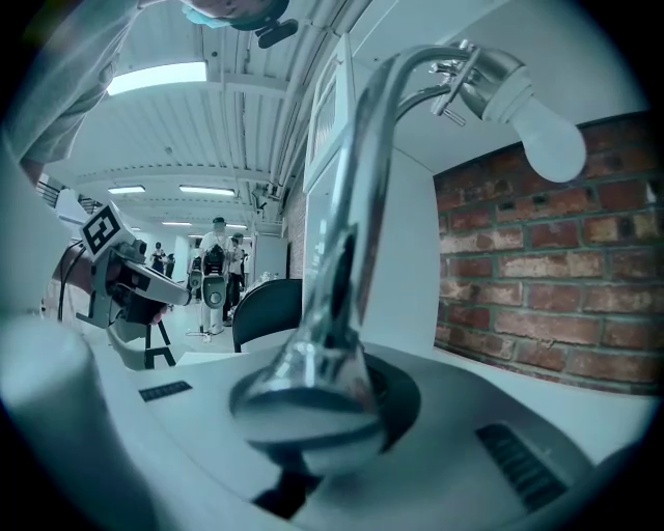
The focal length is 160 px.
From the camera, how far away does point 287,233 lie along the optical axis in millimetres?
2871

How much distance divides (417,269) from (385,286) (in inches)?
3.45

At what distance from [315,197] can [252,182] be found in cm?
310.9

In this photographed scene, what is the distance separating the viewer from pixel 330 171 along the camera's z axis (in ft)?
1.095

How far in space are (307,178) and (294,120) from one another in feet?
5.040

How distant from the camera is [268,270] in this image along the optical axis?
2.313 m

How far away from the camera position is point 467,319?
29.3 centimetres

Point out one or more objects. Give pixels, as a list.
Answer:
- stem (353,228)
- white bulb (551,139)

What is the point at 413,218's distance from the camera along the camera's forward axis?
266mm

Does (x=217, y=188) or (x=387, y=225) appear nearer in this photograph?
(x=387, y=225)

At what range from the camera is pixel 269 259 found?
7.641ft

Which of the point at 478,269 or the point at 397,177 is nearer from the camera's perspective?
the point at 397,177

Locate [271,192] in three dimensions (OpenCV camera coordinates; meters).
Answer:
(-1.237, -1.436, 2.890)

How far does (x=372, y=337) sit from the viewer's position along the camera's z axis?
0.721 feet

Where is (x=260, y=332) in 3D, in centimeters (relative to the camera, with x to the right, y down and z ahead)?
(-22.9, 22.1, 45.2)

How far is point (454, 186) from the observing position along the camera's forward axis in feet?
1.065

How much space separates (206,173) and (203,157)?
0.348 m

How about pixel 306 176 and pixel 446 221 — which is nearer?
pixel 446 221
